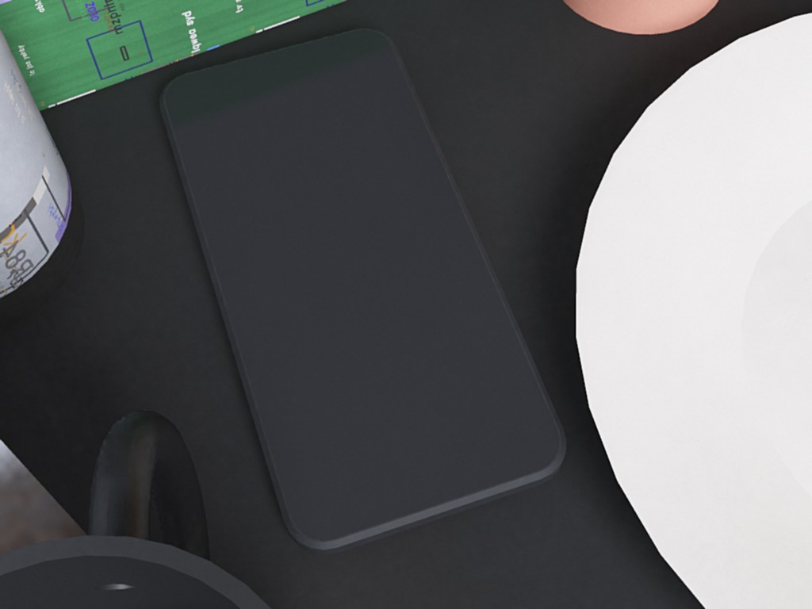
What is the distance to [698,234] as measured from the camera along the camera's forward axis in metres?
0.309

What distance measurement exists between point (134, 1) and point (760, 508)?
0.222m

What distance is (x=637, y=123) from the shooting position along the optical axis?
1.020ft

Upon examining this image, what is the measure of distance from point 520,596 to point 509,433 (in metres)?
0.041

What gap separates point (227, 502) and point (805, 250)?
17.5cm

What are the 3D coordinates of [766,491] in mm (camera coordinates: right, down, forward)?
(91, 47, 277)

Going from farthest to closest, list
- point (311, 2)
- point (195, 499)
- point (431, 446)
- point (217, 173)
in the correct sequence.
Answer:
point (311, 2), point (217, 173), point (431, 446), point (195, 499)

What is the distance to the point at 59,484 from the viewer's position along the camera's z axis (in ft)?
0.935

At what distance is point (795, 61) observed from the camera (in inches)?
12.87

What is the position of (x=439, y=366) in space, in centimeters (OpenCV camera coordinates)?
(0.9, 1.6, 29.2)

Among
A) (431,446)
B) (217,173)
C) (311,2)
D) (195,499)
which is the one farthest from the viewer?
(311,2)

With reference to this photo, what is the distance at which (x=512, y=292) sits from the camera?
31.2cm

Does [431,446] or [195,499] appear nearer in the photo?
[195,499]

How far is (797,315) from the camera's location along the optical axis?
0.999 feet

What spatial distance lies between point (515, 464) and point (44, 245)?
0.137 meters

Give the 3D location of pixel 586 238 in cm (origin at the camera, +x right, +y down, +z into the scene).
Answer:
(4.8, -1.8, 29.3)

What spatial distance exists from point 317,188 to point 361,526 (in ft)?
0.330

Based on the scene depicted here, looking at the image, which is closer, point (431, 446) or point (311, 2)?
point (431, 446)

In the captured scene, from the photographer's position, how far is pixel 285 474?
278mm

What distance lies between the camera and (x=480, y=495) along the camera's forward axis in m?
0.277

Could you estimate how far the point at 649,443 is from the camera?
27.1cm

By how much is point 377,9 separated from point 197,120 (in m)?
0.074
